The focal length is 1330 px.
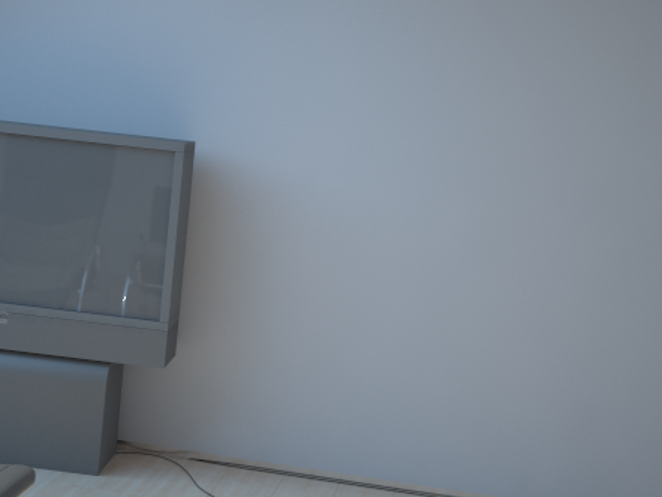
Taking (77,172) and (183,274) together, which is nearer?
(77,172)

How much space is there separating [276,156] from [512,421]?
155 centimetres

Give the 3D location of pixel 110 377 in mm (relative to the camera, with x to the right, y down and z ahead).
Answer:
(-948, 555, 5640)

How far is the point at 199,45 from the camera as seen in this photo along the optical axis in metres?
5.85

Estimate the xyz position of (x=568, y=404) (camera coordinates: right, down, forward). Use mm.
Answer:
(1028, 681, 5788)

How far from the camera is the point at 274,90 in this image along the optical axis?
19.1 ft

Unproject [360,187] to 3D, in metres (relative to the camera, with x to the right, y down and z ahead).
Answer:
(0.12, -0.26, 5.82)

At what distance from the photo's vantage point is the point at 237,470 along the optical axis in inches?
234

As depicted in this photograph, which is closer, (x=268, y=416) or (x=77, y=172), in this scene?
(x=77, y=172)

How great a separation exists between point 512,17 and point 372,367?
5.27 feet

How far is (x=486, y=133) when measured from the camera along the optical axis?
18.8 ft

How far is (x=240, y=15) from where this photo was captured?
5.82m

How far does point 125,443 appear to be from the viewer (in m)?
6.06

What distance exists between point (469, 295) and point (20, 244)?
1.94 meters

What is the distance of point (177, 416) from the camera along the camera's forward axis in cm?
602

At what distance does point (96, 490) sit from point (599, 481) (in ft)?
7.15

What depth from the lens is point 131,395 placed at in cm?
604

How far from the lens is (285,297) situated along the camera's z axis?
5.90 m

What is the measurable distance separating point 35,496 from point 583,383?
237 centimetres

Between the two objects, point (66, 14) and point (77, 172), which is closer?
point (77, 172)

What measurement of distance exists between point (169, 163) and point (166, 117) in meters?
0.45
